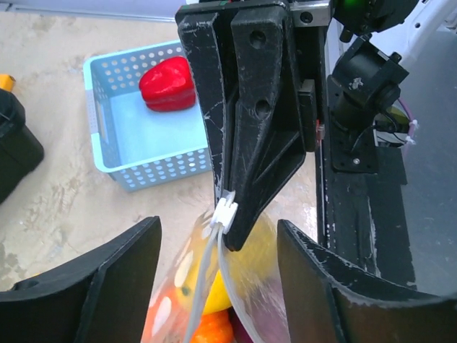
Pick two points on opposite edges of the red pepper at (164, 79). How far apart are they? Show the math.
Physical size ≈ 7.5 cm
Edge pixels: (160, 63), (173, 109)
Size in pixels = √((173 - 160)² + (109 - 63)²) = 48 px
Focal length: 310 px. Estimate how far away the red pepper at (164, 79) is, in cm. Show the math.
Depth = focal length · physical size / size in pixels = 310 · 7.5 / 48 = 48.4 cm
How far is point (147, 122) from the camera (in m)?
0.519
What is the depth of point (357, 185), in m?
0.466
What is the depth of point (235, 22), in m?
0.139
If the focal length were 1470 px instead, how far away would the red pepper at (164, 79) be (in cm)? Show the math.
Depth = focal length · physical size / size in pixels = 1470 · 7.5 / 48 = 229.7 cm
